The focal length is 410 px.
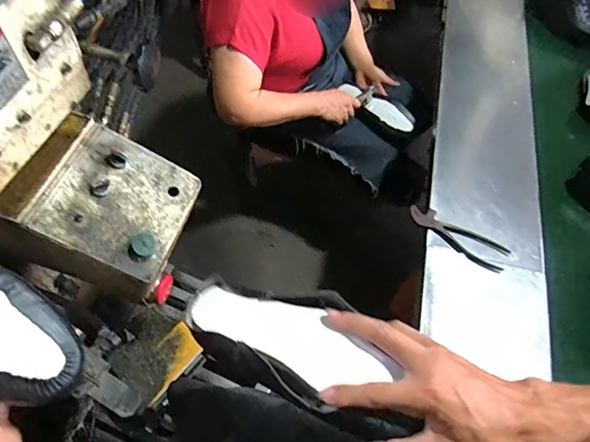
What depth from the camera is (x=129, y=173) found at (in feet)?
2.414

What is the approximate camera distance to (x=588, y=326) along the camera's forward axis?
0.801 meters

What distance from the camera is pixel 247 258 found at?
156.4cm

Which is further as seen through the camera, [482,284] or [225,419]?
[482,284]

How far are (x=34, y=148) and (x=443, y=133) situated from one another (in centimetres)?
81.7

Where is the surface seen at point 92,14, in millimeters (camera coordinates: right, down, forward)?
(-296, -303, 590)

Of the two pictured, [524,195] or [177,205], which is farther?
[524,195]

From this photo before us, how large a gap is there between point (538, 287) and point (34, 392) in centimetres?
81.6

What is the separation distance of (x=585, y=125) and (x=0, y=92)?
1.295 metres

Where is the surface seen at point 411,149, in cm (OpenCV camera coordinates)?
(32.9, -20.3, 119.1)

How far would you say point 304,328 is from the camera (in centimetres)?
42.2

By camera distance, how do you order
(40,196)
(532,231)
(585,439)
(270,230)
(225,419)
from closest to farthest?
(585,439)
(225,419)
(40,196)
(532,231)
(270,230)

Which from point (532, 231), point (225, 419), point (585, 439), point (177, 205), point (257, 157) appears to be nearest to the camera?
point (585, 439)

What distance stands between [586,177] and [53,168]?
41.52 inches

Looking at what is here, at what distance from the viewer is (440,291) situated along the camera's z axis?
2.595ft

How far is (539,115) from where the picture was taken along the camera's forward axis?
118.3cm

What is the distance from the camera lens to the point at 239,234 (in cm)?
155.4

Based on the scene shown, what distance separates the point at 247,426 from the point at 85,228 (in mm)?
404

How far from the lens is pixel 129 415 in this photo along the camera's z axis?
606 millimetres

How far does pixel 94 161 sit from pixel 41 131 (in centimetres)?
18.8

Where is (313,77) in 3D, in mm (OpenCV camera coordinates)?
(49, -394, 1140)

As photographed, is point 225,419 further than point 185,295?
No

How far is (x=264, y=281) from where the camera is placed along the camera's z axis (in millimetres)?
1576
